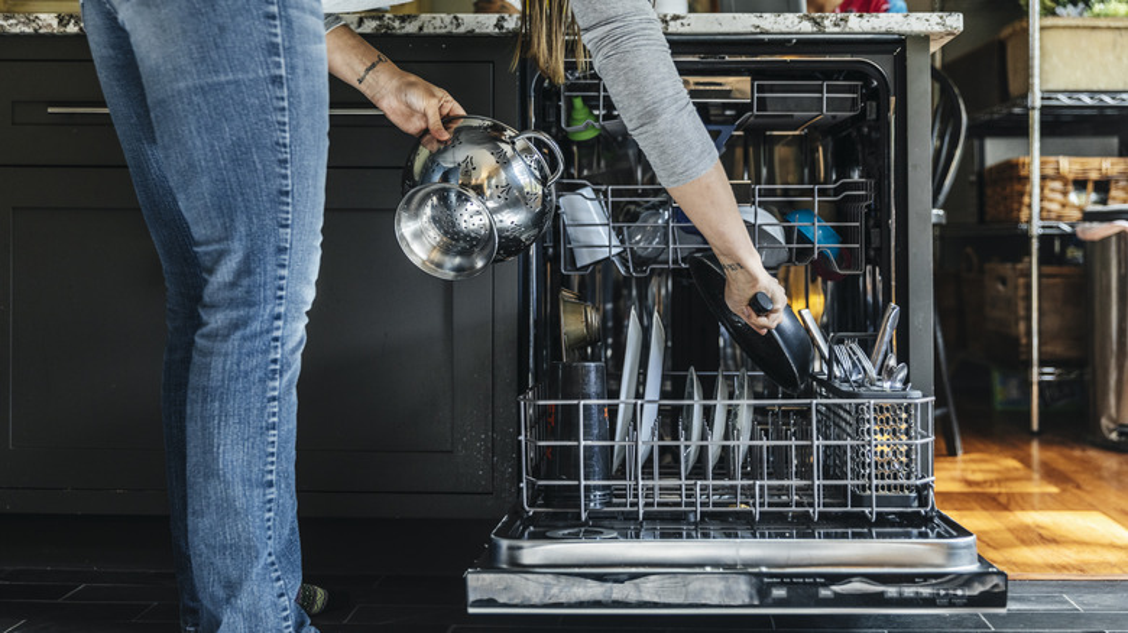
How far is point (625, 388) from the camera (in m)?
1.29
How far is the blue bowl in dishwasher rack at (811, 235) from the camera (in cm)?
143.4
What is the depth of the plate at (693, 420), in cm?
132.3
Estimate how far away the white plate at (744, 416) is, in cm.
124.3
